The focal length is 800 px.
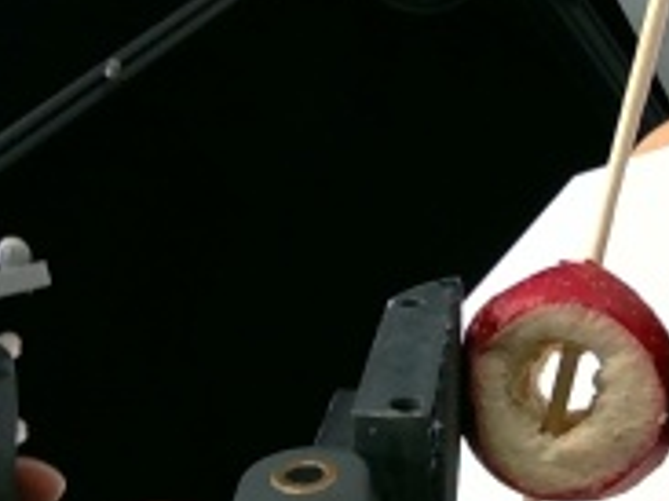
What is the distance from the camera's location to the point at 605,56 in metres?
1.48

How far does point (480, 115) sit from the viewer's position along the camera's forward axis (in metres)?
1.55

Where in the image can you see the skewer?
(641, 78)

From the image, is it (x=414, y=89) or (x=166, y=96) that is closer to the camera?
(x=166, y=96)

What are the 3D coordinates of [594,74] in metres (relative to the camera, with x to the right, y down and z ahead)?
(0.498, -0.340, 1.483)

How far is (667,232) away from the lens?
418 millimetres

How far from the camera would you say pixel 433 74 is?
1533mm

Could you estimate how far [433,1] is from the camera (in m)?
1.53

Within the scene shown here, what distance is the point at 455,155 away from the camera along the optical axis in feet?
5.02

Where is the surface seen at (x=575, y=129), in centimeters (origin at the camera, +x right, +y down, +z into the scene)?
(50.4, -25.5, 161.6)

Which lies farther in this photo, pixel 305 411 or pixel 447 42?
pixel 447 42

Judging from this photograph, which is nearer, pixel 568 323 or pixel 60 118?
pixel 568 323

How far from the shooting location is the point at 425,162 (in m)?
1.51

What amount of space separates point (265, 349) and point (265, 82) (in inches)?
17.86

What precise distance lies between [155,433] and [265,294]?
27.9 centimetres

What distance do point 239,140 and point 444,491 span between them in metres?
1.35

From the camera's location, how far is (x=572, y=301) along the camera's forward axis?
0.08 meters
